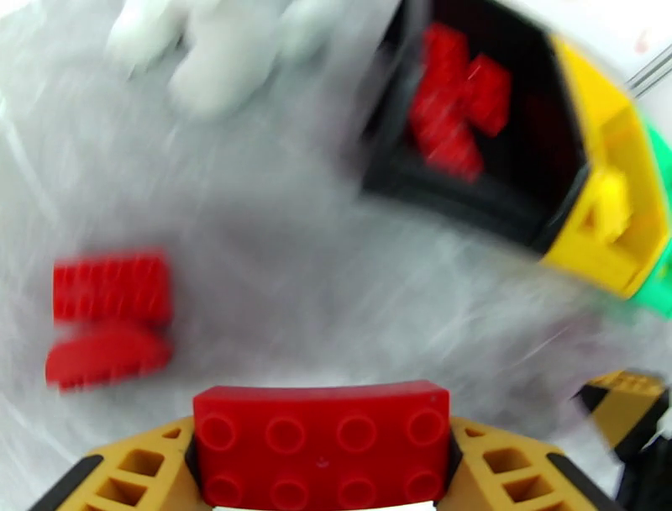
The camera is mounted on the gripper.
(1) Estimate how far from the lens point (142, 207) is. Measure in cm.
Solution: around 17.1cm
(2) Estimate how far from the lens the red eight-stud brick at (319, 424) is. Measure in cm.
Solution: around 6.8cm
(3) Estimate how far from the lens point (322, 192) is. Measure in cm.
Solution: around 19.3cm
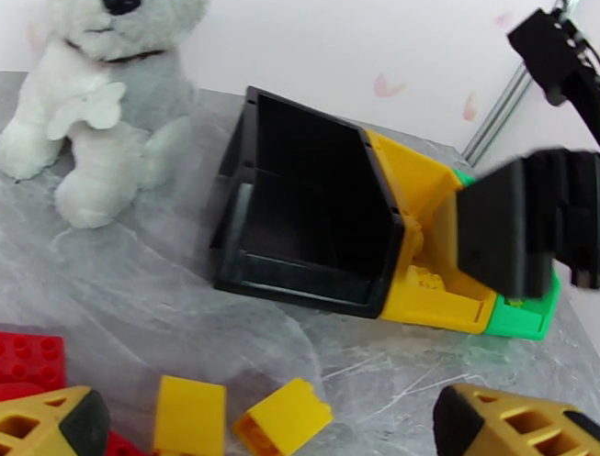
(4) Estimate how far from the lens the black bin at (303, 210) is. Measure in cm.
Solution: around 36.0cm
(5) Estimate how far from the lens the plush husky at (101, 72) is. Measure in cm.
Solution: around 19.0cm
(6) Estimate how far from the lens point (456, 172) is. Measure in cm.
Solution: around 39.9cm
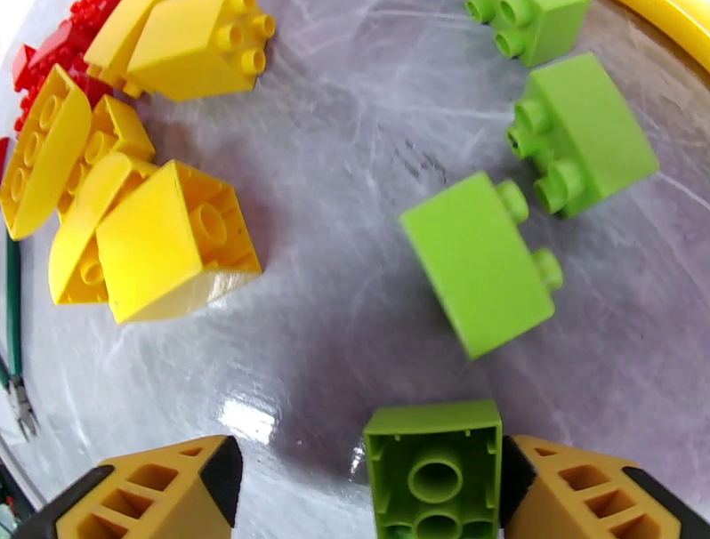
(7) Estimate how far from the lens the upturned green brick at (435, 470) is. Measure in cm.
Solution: around 7.9cm
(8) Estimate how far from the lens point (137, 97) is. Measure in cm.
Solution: around 12.6cm
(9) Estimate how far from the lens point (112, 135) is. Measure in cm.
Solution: around 11.5cm
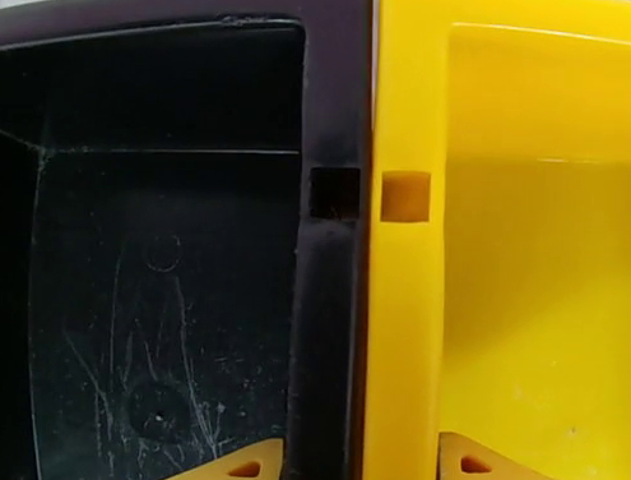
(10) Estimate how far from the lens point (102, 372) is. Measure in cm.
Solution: around 15.9cm
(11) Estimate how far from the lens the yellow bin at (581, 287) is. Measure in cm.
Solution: around 13.7cm
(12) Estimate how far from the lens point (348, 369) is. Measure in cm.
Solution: around 6.9cm
